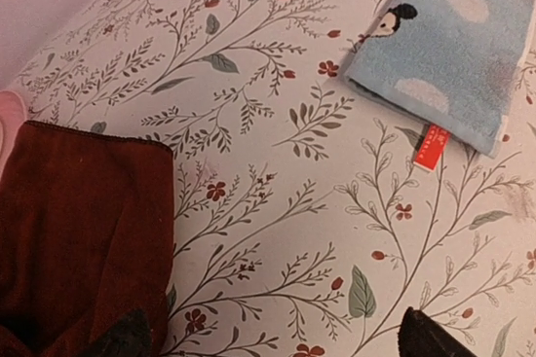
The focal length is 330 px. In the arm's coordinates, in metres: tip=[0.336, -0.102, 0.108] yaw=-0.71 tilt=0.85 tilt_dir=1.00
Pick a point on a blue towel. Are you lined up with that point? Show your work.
Blue towel: at (442, 55)
Spot straight below the gripper: (302, 312)
Offset right in the image: about 0.119 m
Offset up in the image: about 0.178 m
Image right, in the arm's axes = (cos(yaw), sin(yaw)) = (cos(-0.71), sin(-0.71)) = (0.758, -0.652)
Image up, in the arm's axes = (-sin(yaw), cos(yaw)) = (0.652, 0.758)
Move = offset right * image right + offset up * image up = 0.119 * (0.758, -0.652) + 0.178 * (0.652, 0.758) = (0.206, 0.057) m
Goal = tip + move = (0.336, -0.102) + (0.206, 0.057) = (0.542, -0.045) m
Distance to move = sqrt(0.206^2 + 0.057^2) = 0.214 m
Lined up (within 0.02 m)? 0.214 >= 0.02, so no
